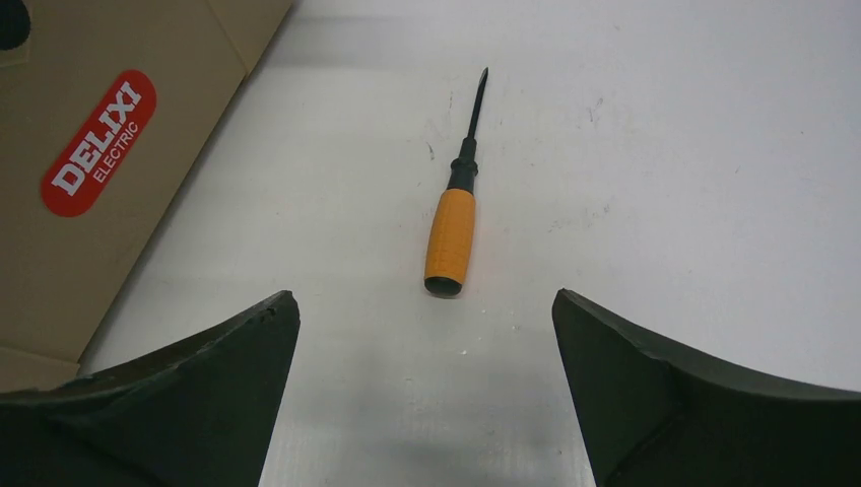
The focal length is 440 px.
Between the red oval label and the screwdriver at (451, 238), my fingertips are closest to the screwdriver.
